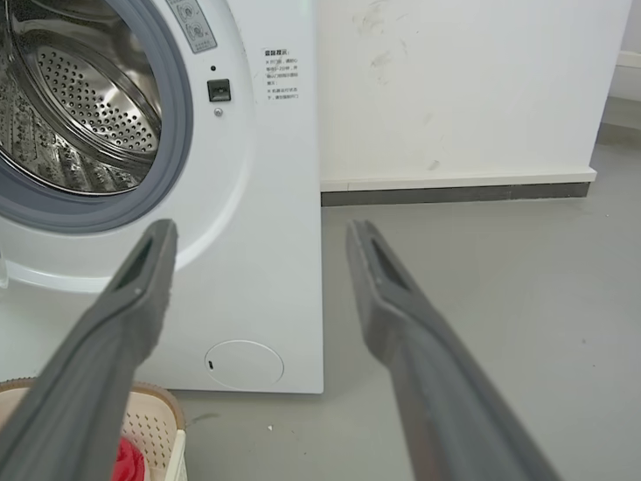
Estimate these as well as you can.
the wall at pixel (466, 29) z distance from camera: 0.949 meters.
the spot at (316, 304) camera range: 0.568 meters.
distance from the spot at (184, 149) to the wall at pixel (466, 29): 0.757 meters.
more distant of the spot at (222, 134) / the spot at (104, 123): The spot at (104, 123).
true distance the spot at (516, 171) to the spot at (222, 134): 0.914 meters.
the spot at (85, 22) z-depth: 0.706 meters.
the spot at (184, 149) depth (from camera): 0.460 meters.
